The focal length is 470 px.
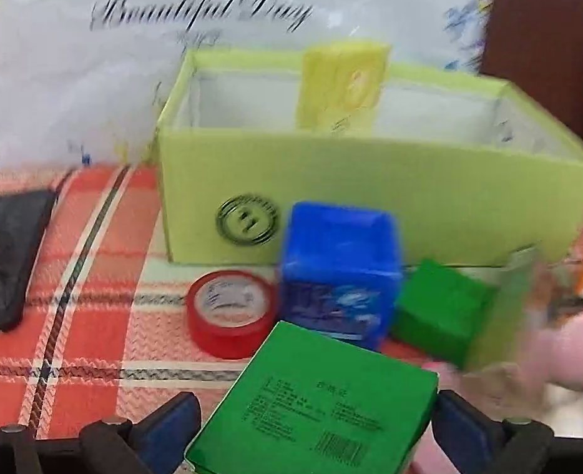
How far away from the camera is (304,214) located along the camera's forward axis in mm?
228

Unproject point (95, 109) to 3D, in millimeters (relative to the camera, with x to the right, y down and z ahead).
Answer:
(-169, -112, 366)

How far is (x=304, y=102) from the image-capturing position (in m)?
0.269

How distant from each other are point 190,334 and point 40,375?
82 millimetres

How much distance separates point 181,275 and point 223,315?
57mm

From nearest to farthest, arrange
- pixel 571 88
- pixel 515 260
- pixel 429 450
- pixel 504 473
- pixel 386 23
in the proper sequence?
pixel 504 473 < pixel 429 450 < pixel 515 260 < pixel 386 23 < pixel 571 88

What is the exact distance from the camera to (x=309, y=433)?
0.119m

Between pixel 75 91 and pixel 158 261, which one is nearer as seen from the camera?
pixel 158 261

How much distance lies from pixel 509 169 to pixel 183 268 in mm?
201

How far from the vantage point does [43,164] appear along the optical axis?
384 millimetres

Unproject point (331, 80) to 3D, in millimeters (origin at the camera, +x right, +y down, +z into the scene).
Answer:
(22, -91, 260)

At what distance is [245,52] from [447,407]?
12.33 inches

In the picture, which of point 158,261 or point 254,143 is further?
point 158,261

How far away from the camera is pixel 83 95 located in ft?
1.167

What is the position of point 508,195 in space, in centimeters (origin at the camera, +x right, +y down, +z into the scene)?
(13.1, -2.7, 26.1)

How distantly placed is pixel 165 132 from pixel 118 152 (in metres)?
0.194

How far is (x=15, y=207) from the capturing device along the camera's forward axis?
0.302 m

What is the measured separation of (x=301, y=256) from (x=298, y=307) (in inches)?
0.99

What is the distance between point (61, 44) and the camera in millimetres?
326

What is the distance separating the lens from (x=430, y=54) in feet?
1.212

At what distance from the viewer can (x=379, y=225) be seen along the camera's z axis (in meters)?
0.227

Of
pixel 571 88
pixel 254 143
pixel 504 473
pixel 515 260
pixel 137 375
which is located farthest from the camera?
pixel 571 88
